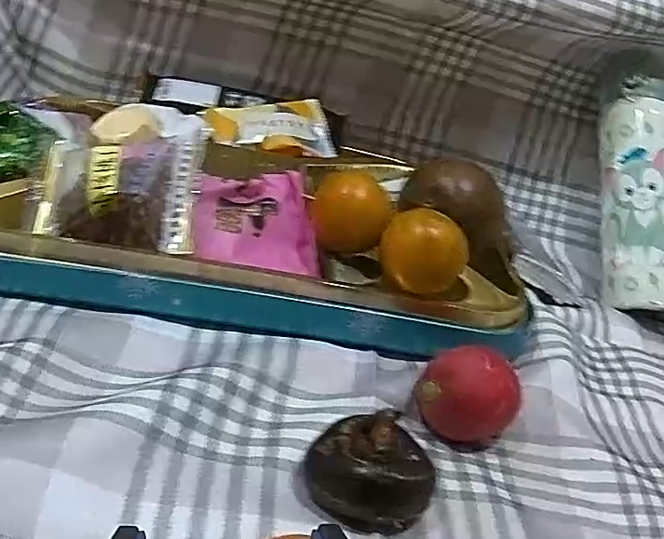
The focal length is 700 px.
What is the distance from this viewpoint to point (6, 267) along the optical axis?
275 mm

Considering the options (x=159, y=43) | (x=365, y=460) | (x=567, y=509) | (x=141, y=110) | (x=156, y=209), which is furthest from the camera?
(x=159, y=43)

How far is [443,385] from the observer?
10.27 inches

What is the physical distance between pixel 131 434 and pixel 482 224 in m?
0.208

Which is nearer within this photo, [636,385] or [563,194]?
[636,385]

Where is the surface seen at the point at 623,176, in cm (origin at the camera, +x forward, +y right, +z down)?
(43.5, 19.6, -6.7)

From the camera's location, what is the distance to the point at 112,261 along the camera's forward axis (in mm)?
281

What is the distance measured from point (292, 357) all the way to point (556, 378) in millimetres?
127

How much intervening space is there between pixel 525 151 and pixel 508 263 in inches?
6.86

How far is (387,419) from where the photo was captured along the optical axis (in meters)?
0.225

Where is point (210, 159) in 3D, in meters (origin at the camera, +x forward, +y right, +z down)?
(0.348, -0.061, -0.057)

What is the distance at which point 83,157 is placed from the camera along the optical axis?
0.296 m

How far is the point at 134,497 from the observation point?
20.0 centimetres

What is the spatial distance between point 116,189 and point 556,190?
0.337m

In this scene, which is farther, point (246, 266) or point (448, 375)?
point (246, 266)

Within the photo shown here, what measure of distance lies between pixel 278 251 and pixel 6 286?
0.400 feet

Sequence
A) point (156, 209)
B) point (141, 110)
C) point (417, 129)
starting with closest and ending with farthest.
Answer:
point (156, 209), point (141, 110), point (417, 129)

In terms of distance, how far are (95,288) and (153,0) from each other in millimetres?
242

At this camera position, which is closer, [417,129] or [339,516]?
[339,516]

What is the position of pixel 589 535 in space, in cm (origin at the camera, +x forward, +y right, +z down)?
(23.8, 10.1, 9.6)

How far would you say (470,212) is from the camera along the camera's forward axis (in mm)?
347

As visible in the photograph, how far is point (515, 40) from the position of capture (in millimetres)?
448

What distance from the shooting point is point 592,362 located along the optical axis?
350mm
